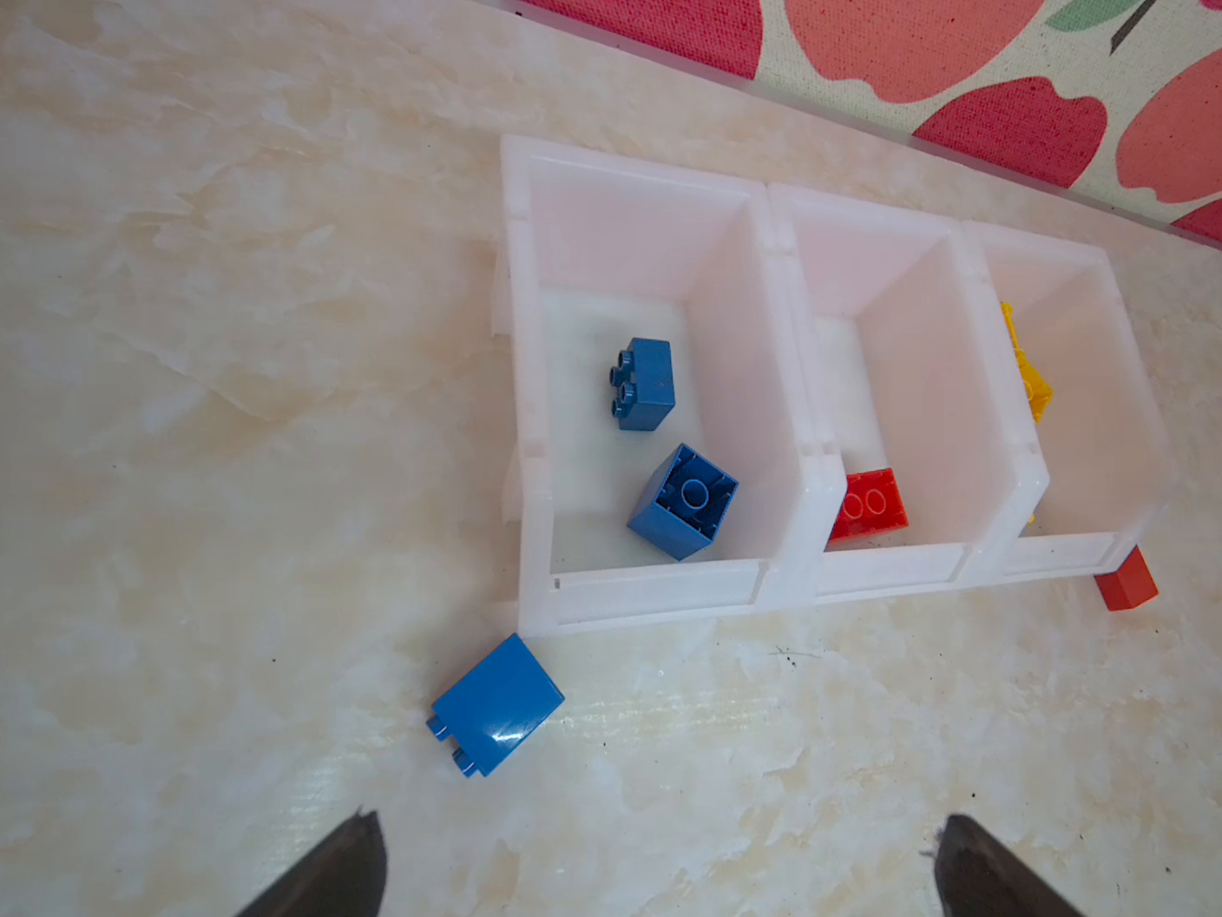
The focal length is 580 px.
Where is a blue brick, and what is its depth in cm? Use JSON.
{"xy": [499, 705], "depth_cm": 21.9}
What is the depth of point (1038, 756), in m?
0.339
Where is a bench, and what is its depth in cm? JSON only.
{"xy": [108, 405], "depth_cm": 22.8}
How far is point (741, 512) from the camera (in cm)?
27.9
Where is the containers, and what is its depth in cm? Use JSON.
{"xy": [655, 588], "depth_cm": 24.2}
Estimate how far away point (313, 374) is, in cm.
25.8
